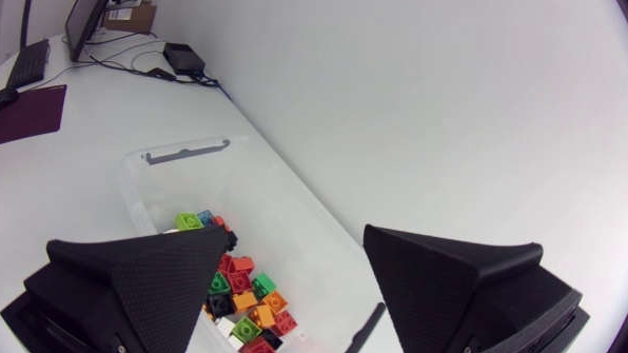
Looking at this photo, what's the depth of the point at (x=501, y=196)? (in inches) 13.7 inches
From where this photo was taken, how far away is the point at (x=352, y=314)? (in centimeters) 25.1 centimeters
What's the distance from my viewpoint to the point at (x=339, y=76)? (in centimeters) 51.7 centimeters
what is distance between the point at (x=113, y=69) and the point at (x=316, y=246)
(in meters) 0.870 meters
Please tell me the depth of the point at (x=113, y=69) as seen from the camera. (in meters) 0.547 meters
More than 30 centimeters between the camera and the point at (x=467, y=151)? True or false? true
